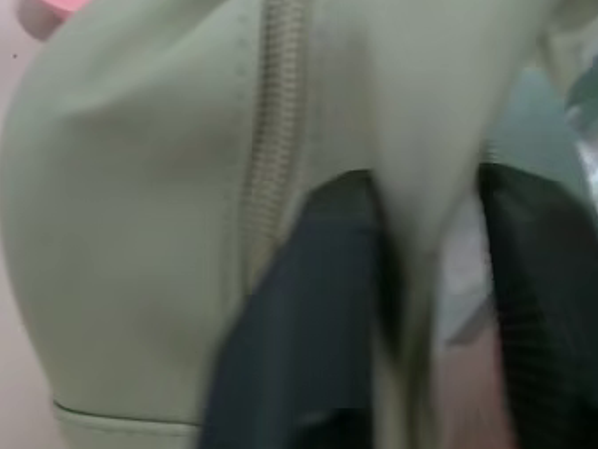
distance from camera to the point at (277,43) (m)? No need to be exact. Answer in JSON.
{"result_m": 0.11}
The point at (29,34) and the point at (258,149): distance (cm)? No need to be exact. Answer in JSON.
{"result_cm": 35}
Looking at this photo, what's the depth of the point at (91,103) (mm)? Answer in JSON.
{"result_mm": 114}
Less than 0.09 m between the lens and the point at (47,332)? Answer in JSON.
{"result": false}
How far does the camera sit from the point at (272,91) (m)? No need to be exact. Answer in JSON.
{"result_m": 0.11}
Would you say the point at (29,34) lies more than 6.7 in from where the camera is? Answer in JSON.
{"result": true}
